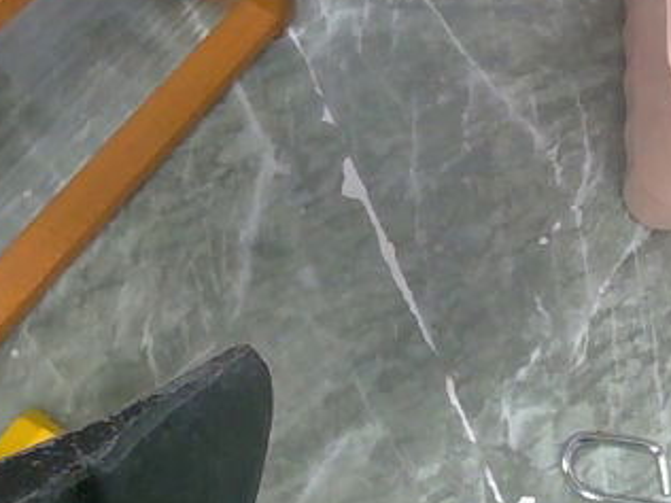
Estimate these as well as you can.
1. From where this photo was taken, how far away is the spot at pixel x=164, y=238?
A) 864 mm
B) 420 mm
B)
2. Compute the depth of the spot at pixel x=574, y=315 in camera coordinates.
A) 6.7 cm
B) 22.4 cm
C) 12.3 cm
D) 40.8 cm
D)
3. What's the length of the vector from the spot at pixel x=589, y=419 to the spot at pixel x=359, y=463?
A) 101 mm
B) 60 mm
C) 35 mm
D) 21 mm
A)
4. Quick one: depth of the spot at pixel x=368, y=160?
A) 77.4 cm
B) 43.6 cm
B)
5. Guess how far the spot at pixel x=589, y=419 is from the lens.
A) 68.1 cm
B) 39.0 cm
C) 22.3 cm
B)
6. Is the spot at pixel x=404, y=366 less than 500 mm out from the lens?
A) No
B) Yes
B)
